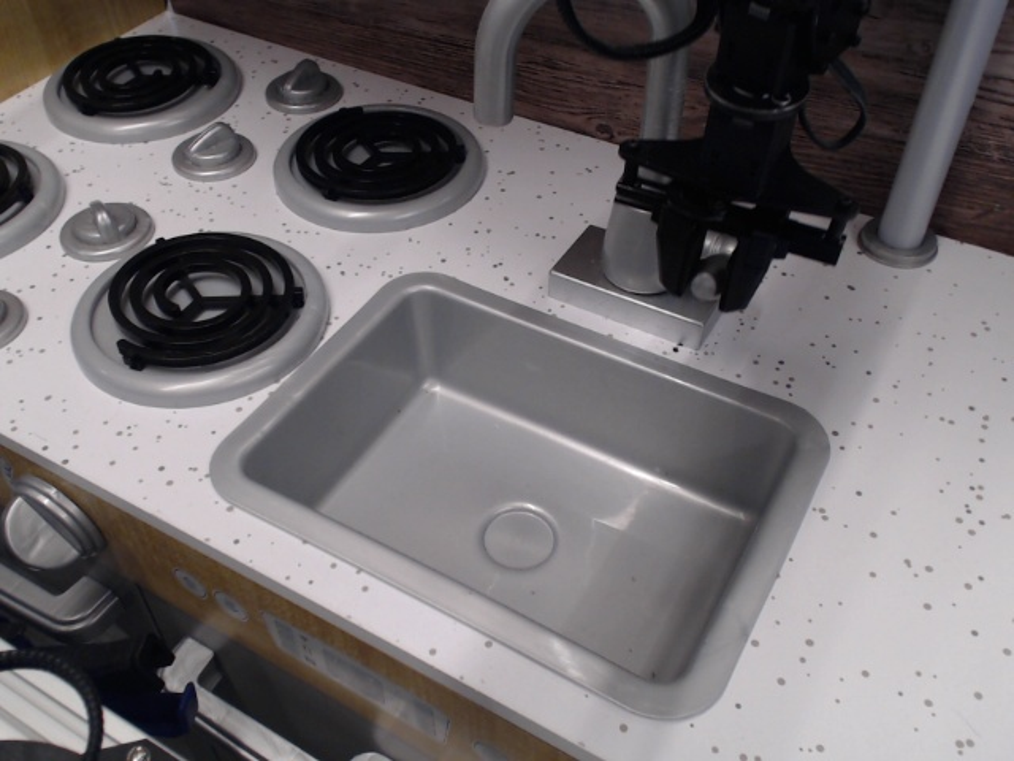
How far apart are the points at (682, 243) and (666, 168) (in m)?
0.035
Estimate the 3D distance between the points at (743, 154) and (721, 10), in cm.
5.6
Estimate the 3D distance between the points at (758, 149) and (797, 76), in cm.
3.1
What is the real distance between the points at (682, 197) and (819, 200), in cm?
5.8
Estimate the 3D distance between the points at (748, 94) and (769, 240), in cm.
6.6
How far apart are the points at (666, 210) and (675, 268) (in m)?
0.032
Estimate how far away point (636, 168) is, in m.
0.427
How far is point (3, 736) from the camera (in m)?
0.255
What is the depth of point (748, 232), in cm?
41.2
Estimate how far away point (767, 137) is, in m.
0.377
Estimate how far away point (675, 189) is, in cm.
42.1
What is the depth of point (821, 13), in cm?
33.4
